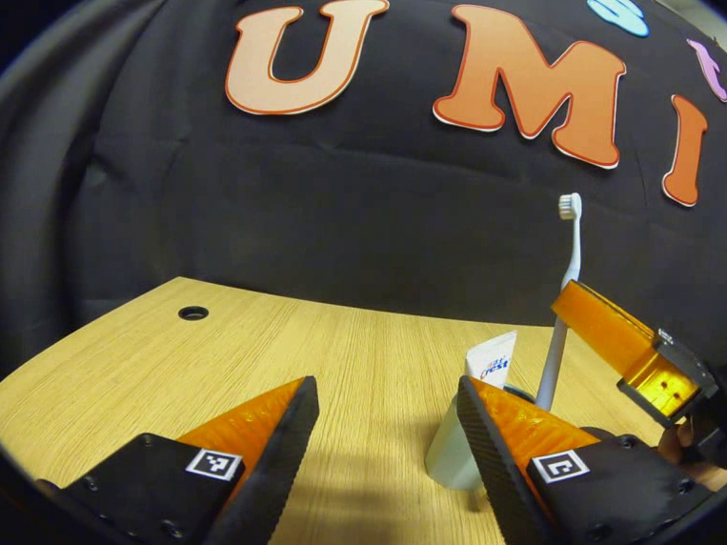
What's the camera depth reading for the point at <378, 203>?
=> 526 millimeters
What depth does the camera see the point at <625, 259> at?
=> 499 millimeters
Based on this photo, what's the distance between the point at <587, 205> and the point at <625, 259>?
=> 194 millimeters
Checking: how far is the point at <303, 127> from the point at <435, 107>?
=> 237 millimeters
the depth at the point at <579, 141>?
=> 413 millimeters
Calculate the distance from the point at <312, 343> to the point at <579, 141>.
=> 630 millimeters
